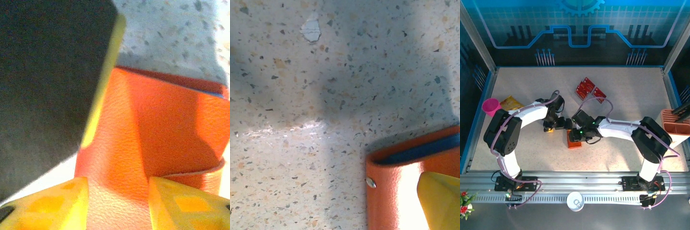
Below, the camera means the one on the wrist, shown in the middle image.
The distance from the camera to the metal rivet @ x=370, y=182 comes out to 11.3 centimeters.
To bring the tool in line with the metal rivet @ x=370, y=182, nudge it right.
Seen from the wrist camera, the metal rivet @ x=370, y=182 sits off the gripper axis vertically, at 1.7 centimeters down.
